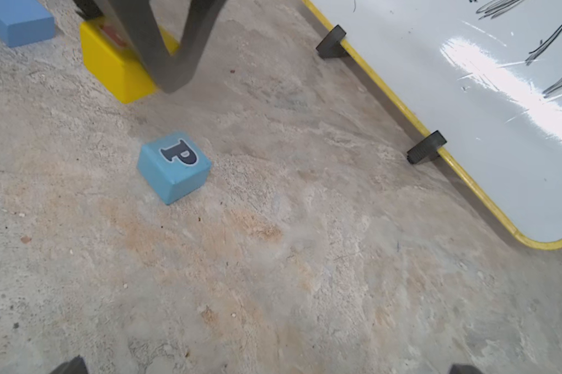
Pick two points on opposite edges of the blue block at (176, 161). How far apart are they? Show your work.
Actual size ≈ 3.3 cm
Edges: (149, 183), (197, 146)
Apparent size = √((197 - 149)² + (183 - 146)²) = 61 px
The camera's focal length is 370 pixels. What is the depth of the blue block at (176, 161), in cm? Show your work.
Distance from the camera = focal length × actual size / apparent size = 370 × 3.3 / 61 = 20.0 cm
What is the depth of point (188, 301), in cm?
18.0
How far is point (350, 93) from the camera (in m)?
0.369
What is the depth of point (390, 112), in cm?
38.0
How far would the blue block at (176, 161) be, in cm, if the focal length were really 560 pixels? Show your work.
Distance from the camera = focal length × actual size / apparent size = 560 × 3.3 / 61 = 30.3 cm
